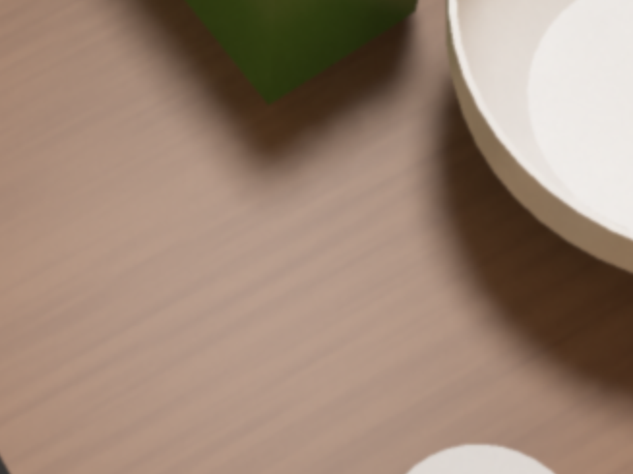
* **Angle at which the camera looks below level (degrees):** 68
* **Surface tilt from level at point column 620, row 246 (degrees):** 87
